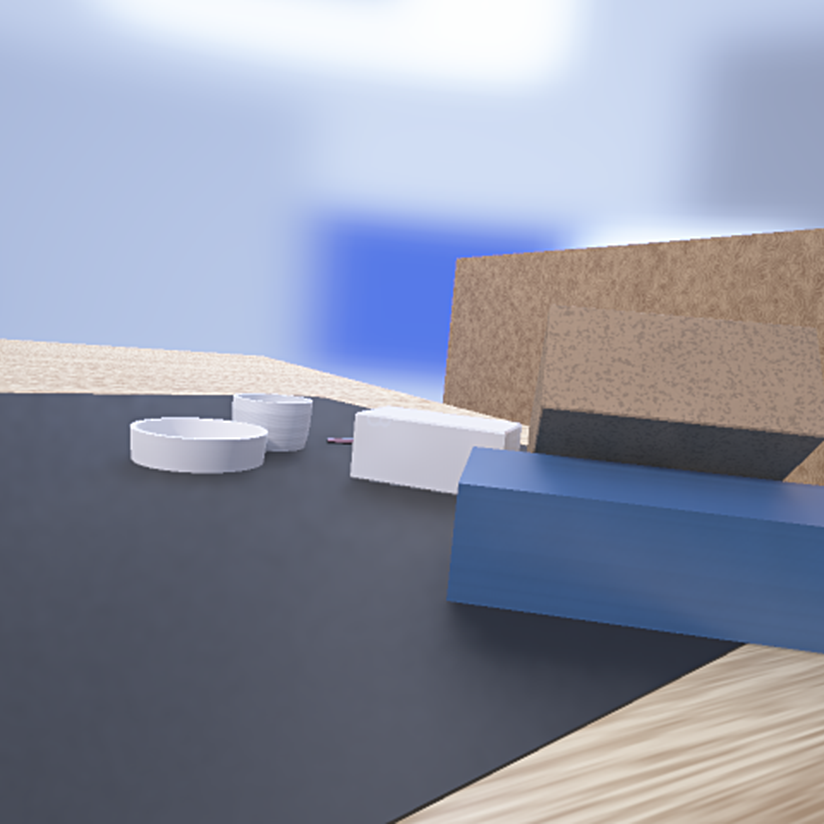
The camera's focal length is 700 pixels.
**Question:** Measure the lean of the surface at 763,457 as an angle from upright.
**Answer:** 56°

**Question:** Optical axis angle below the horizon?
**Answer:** 7°

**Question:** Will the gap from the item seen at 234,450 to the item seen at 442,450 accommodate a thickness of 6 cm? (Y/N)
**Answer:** N

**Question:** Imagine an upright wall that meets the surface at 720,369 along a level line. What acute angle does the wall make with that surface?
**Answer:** 34°

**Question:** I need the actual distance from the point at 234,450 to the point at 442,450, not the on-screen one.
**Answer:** 8 cm

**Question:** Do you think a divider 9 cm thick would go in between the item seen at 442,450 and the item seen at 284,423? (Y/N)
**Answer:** N

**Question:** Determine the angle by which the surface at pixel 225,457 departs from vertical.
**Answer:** 5°

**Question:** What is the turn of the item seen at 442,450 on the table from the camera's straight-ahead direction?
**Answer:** 72°

